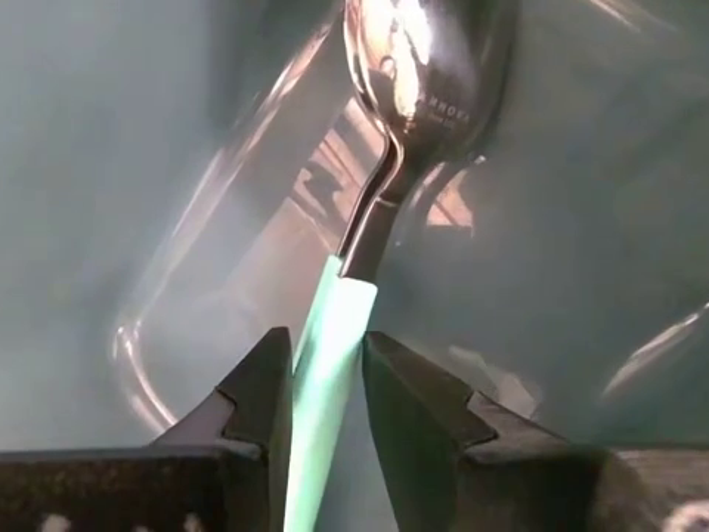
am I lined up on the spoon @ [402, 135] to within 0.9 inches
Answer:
No
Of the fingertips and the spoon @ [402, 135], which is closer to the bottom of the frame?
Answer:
The fingertips
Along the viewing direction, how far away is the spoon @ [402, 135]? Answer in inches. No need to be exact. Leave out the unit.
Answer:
4
